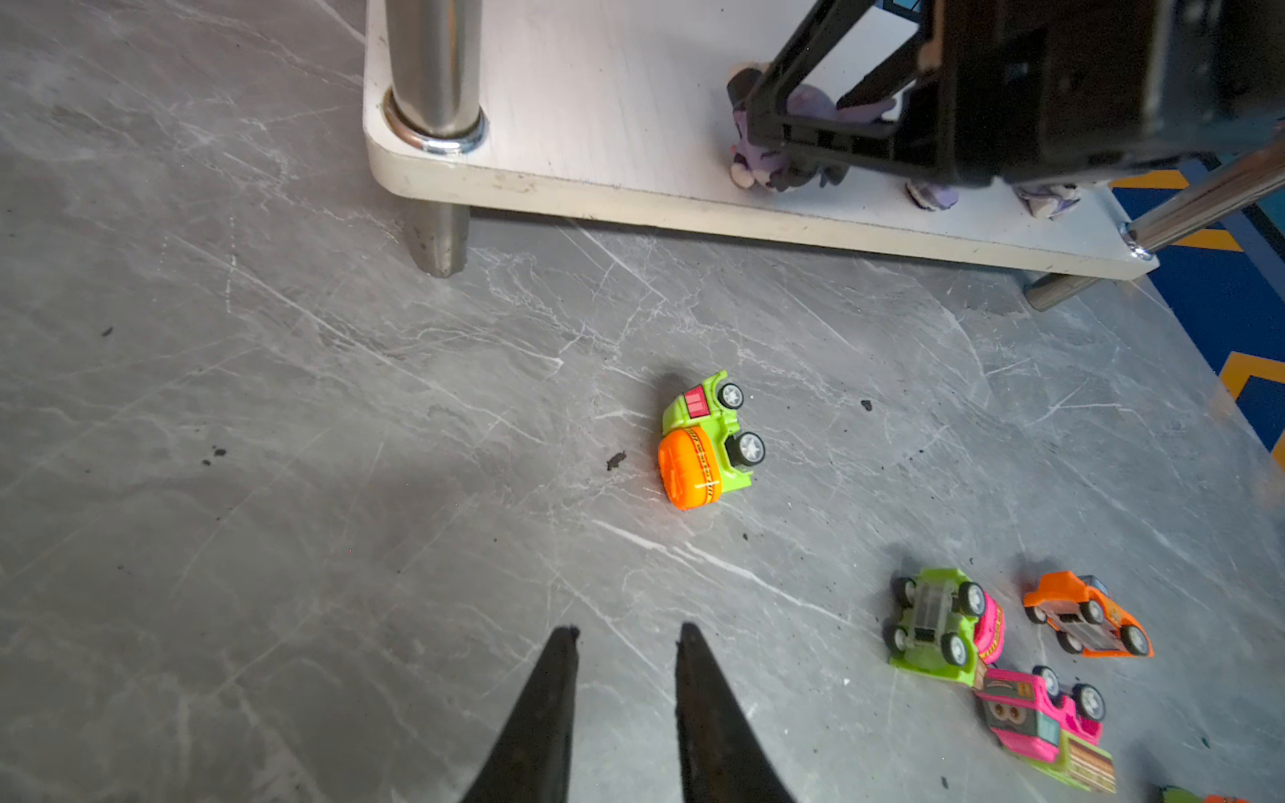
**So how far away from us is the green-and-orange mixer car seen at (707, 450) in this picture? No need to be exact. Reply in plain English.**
The green-and-orange mixer car seen at (707, 450) lies at roughly 0.18 m from the camera.

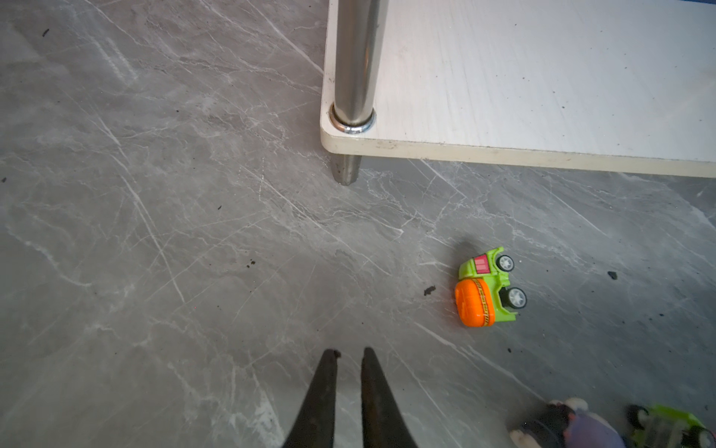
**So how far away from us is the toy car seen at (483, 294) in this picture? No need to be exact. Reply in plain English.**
The toy car seen at (483, 294) lies at roughly 0.17 m from the camera.

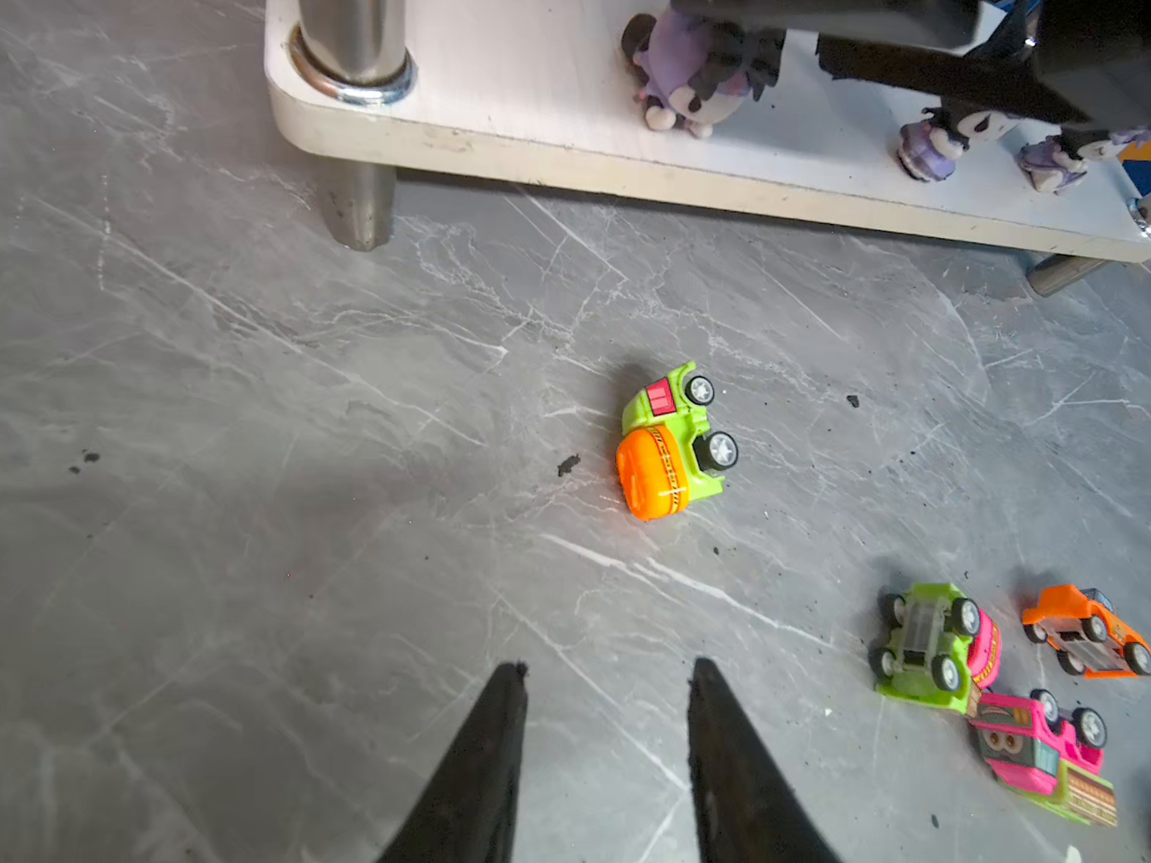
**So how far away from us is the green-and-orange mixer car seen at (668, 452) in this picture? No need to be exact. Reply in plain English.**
The green-and-orange mixer car seen at (668, 452) lies at roughly 0.18 m from the camera.

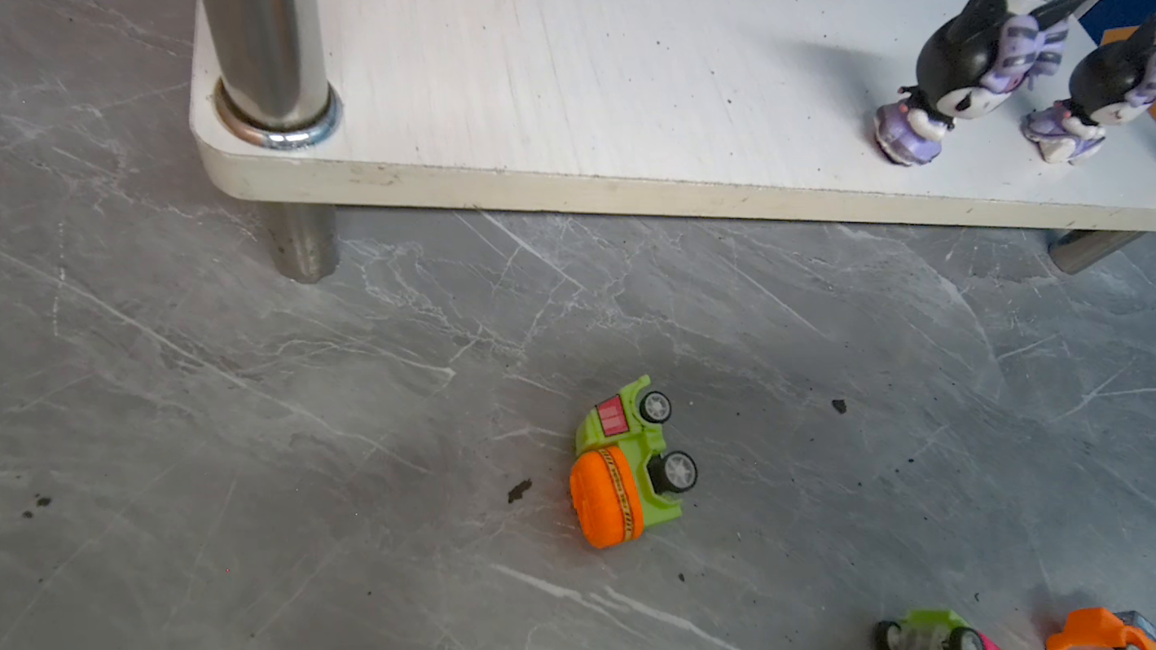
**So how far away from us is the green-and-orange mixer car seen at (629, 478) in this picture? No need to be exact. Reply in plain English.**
The green-and-orange mixer car seen at (629, 478) lies at roughly 0.18 m from the camera.

